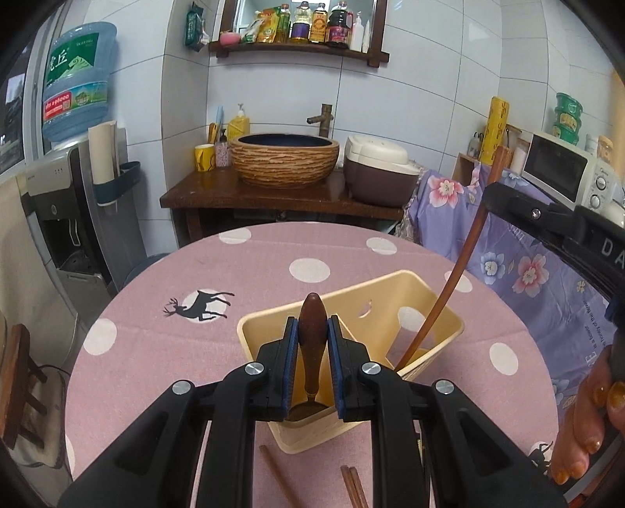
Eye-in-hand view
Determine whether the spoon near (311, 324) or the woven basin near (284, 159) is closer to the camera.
spoon
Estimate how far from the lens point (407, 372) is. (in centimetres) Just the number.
11.5
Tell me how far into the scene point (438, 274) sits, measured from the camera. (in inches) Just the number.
17.8
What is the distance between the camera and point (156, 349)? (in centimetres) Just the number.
25.2
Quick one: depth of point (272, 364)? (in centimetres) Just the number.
8.1
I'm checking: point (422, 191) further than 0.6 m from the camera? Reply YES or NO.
YES
